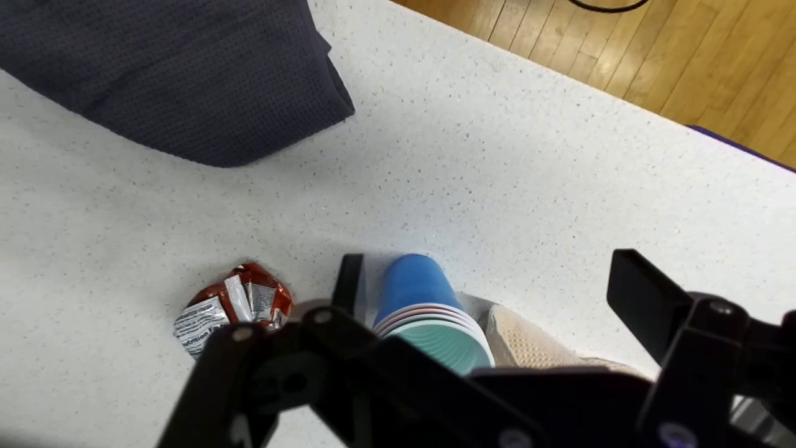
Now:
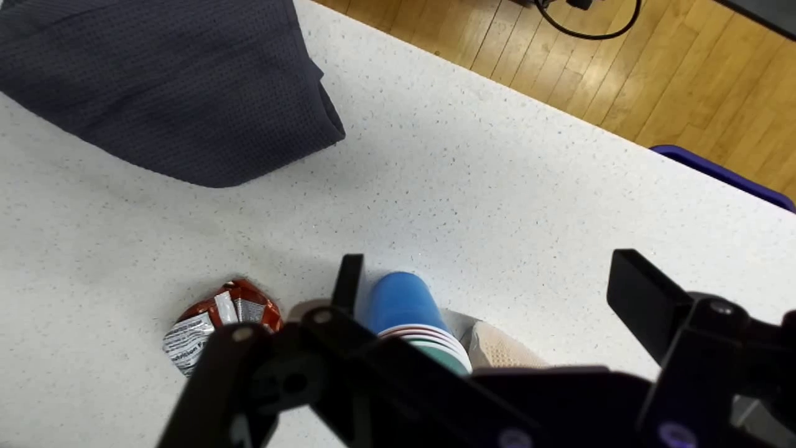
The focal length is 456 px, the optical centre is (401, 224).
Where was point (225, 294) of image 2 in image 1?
[235, 277]
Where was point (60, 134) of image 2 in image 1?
[65, 115]
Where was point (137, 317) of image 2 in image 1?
[148, 303]
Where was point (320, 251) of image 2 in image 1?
[331, 233]
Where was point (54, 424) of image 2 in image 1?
[69, 411]
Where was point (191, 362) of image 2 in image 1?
[202, 347]
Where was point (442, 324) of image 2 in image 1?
[458, 306]
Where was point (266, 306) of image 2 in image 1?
[277, 290]
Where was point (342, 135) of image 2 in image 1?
[351, 111]
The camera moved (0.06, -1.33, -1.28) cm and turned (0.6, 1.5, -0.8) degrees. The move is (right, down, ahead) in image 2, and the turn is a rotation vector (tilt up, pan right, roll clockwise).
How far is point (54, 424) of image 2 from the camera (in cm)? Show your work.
Same point in image 1: (69, 411)
Lens distortion: small
With the camera's turn undone = (69, 411) rotated by (-0.6, -1.5, 0.8) degrees = (46, 416)
Disparity in x = 46 - 54 = -8 px, too small to triangulate
Depth by eye ≈ 49.6 cm
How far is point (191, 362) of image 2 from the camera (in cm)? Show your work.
Same point in image 1: (202, 347)
Lens distortion: small
With the camera's turn undone = (202, 347) rotated by (-0.6, -1.5, 0.8) degrees = (185, 351)
Disparity in y = 351 - 362 = -11 px
Pixels from centre = 351 - 224 = 127 px
Depth = (focal length * move down - pixels from centre * move ahead) / disparity = (456 * (-1.33) - 127 * (-1.28)) / (-11) = (-606.48 - (-162.56)) / (-11) = -443.92 / (-11) = 40.4 cm
